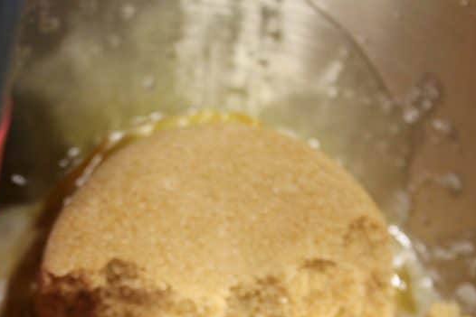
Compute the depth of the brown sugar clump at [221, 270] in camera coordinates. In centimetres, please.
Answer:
28.2 cm
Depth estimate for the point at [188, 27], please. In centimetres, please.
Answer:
32.1 cm
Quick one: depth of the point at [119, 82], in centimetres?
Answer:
32.3 cm
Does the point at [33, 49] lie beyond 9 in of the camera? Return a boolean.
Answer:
true
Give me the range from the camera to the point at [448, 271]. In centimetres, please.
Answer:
31.5 cm
